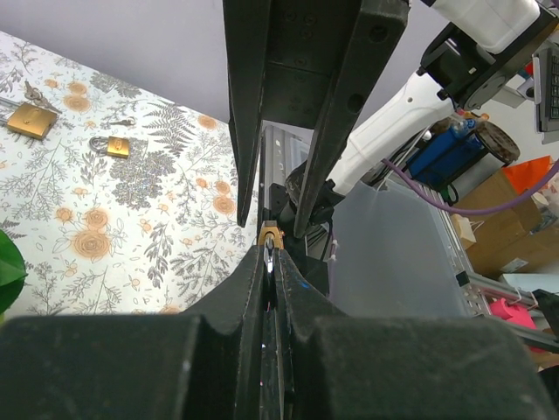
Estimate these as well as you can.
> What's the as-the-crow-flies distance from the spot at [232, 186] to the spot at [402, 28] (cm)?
50.5 cm
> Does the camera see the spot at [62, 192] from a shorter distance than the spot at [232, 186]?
Yes
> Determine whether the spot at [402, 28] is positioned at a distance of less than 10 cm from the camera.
No
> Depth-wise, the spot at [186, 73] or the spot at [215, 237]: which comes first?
The spot at [215, 237]
